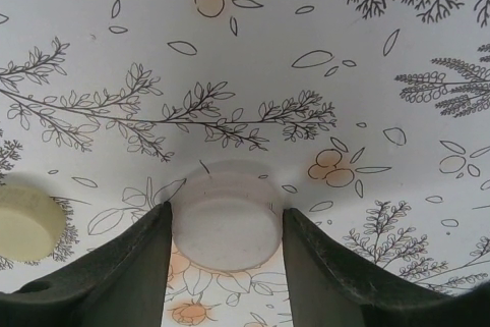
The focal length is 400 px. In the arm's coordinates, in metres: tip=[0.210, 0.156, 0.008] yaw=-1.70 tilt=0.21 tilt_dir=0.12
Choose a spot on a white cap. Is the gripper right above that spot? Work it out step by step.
White cap: at (225, 227)
Spot straight below the gripper: (226, 213)
Gap right in the image ≈ 0.000 m
Gap up in the image ≈ 0.004 m
Image right, in the arm's axes = (cos(yaw), sin(yaw)) = (cos(-1.70), sin(-1.70)) = (-0.129, -0.992)
Image up, in the arm's axes = (-sin(yaw), cos(yaw)) = (0.992, -0.129)
Move = gap right × image right + gap up × image up = 0.000 × (-0.129, -0.992) + 0.004 × (0.992, -0.129) = (0.004, -0.001) m
New position = tip + move = (0.210, 0.156) + (0.004, -0.001) = (0.214, 0.155) m
Length of the move = √(0.004² + (-0.001)²) = 0.004 m
Lined up (within 0.02 m)? 0.004 < 0.02, so yes
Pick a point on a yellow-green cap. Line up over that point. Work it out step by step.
Yellow-green cap: at (18, 221)
Spot straight below the gripper: (226, 213)
Gap right in the image ≈ -0.072 m
Gap up in the image ≈ 0.005 m
Image right, in the arm's axes = (cos(yaw), sin(yaw)) = (cos(-1.70), sin(-1.70)) = (-0.129, -0.992)
Image up, in the arm's axes = (-sin(yaw), cos(yaw)) = (0.992, -0.129)
Move = gap right × image right + gap up × image up = -0.072 × (-0.129, -0.992) + 0.005 × (0.992, -0.129) = (0.014, 0.071) m
New position = tip + move = (0.210, 0.156) + (0.014, 0.071) = (0.224, 0.227) m
Length of the move = √(0.014² + 0.071²) = 0.072 m
Lined up before the move (within 0.02 m)? 0.072 ≥ 0.02, so no
